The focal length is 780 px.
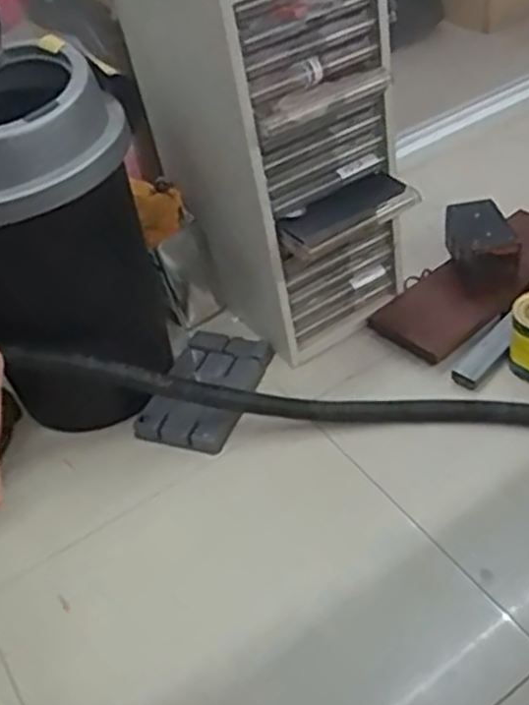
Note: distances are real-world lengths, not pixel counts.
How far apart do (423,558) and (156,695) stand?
0.445 meters

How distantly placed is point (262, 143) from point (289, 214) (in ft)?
0.558

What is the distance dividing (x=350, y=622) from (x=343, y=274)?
0.623 metres

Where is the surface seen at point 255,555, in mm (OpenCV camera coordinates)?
(-14, 339, 1306)

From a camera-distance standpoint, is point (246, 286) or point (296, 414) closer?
point (296, 414)

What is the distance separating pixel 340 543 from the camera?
4.148 ft

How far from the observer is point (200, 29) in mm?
1135

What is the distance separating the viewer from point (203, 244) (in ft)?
5.216

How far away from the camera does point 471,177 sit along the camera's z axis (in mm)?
1808

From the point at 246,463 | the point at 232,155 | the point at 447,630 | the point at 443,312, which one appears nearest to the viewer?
the point at 447,630

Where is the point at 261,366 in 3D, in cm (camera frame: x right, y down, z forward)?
(-0.4, 2.7, 152.5)

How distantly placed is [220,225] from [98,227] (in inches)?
9.85

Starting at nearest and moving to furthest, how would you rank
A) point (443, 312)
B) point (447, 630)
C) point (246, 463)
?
point (447, 630)
point (246, 463)
point (443, 312)

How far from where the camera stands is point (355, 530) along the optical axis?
1.263 metres

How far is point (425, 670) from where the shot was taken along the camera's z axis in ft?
3.617

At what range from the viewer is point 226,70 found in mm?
1125

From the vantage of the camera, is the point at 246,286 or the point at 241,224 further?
the point at 246,286

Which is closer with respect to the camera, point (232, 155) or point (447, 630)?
point (447, 630)

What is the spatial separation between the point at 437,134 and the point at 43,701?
1636 mm

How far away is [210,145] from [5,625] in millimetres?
821

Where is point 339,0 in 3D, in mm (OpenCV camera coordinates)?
(114, -527, 1166)

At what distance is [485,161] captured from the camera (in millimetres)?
1822

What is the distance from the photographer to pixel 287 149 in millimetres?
1226
